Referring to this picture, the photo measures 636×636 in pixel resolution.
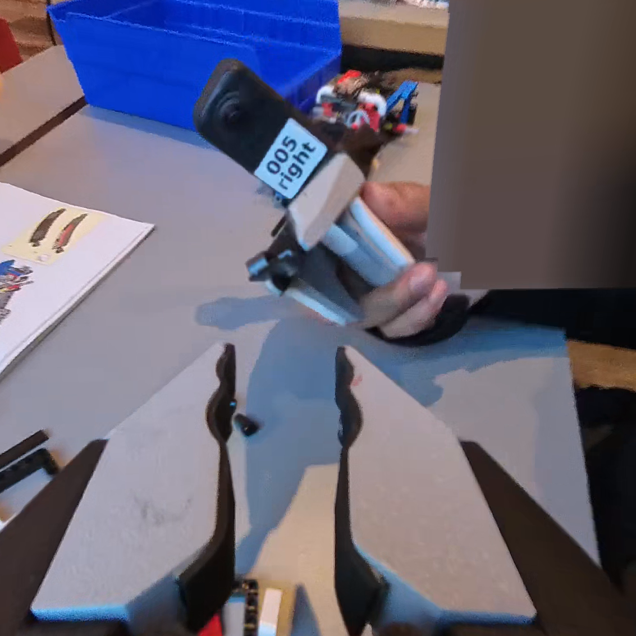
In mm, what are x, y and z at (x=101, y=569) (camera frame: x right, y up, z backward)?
(-33, -38, -61)

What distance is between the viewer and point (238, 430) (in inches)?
11.09

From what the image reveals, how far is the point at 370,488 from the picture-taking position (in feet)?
0.26

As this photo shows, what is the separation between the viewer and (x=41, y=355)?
1.035 feet

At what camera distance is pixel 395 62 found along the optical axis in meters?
0.76

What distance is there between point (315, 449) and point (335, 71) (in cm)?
56.0

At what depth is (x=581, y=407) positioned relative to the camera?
41.6 cm

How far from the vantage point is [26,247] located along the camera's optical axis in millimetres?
405

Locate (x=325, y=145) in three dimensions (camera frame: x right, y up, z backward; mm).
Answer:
(2, 103, -305)

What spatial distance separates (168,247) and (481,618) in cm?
41.0

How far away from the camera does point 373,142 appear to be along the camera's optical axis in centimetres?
23.1

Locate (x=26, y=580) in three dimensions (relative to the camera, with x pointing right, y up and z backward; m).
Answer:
(-0.043, -0.039, -0.058)

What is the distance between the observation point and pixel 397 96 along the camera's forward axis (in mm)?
570

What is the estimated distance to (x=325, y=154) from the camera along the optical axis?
0.31m
